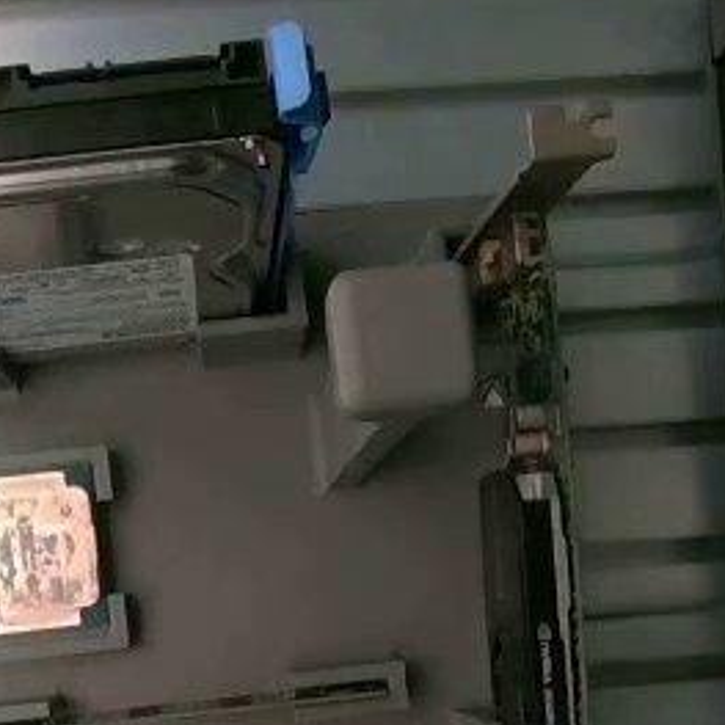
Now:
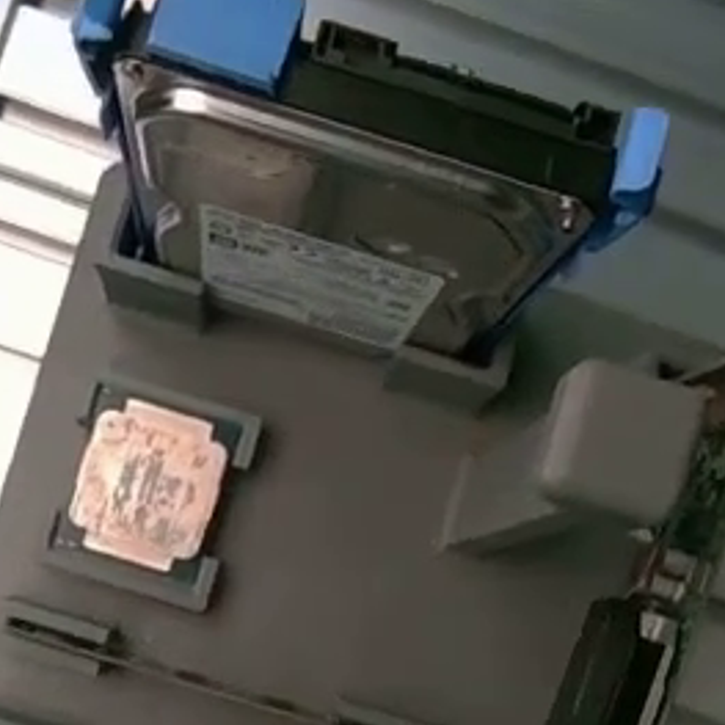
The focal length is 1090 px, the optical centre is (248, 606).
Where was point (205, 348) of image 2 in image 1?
[27, 403]
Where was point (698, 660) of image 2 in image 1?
[599, 493]
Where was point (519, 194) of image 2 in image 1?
[203, 153]
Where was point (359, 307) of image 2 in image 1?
[138, 309]
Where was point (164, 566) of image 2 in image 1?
[74, 621]
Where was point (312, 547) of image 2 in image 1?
[206, 543]
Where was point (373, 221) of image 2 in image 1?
[93, 233]
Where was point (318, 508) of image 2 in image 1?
[195, 505]
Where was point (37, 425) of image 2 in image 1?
out of view
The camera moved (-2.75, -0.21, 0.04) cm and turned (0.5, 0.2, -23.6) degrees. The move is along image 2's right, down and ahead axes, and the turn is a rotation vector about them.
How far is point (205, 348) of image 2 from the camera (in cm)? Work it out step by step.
Same point in image 1: (27, 403)
Lens distortion: small
Without the rotation = (27, 403) rotated by (-0.5, -0.2, 23.6) degrees = (121, 340)
Disparity in x = 121 − 205 = -84 px
Pixels from centre = 121 − 248 = -127 px
Depth = (focal length × move right − pixels from centre × move ahead) / disparity = (1090 × (-2.75) − (-127) × 0.04) / (-84) = (-2997.5 − (-5.08)) / (-84) = -2992.42 / (-84) = 35.6 cm
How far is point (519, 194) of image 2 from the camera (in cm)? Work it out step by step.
Same point in image 1: (203, 153)
Lens distortion: small
Without the rotation = (203, 153) rotated by (-0.5, -0.2, 23.6) degrees = (382, 183)
Disparity in x = 382 − 519 = -137 px
Pixels from centre = 382 − 248 = 134 px
Depth = (focal length × move right − pixels from centre × move ahead) / disparity = (1090 × (-2.75) − 134 × 0.04) / (-137) = (-2997.5 − 5.36) / (-137) = -3002.86 / (-137) = 21.9 cm
